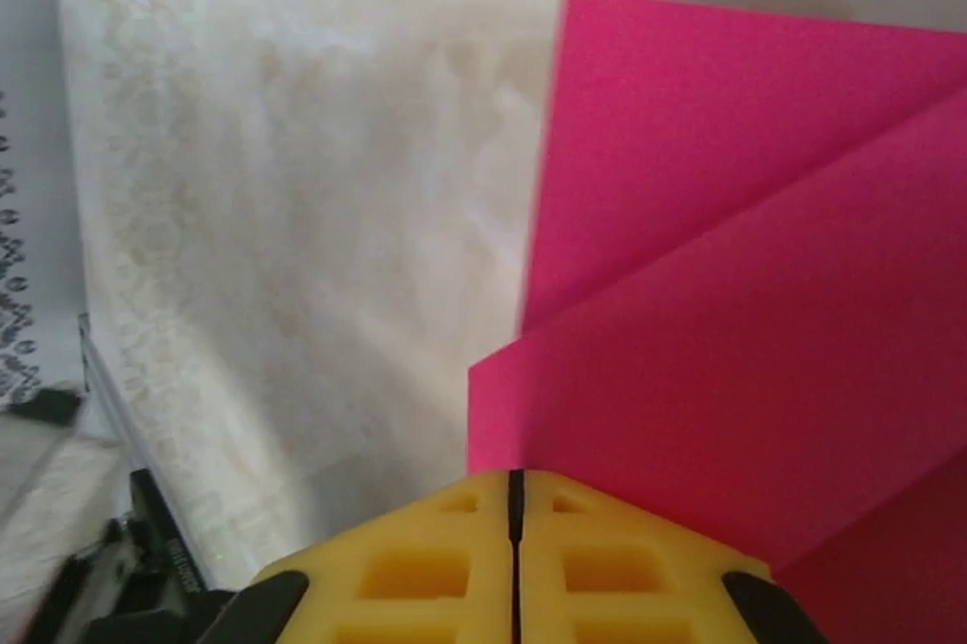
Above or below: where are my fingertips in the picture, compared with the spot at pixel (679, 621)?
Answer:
above
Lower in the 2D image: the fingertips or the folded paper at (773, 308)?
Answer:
the fingertips
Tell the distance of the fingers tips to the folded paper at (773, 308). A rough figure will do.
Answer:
49 mm
